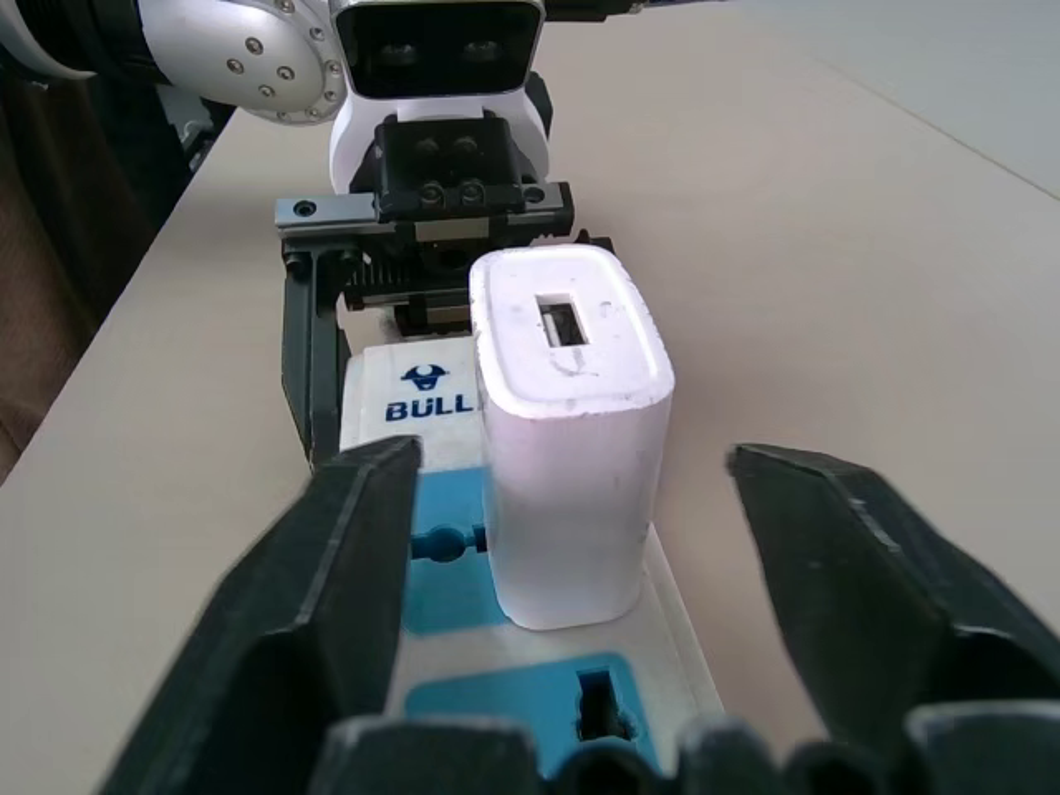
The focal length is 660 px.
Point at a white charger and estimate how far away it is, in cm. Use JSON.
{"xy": [567, 449], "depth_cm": 9.4}
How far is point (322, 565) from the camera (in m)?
0.063
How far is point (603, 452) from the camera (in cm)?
9.5
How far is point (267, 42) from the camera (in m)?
0.225
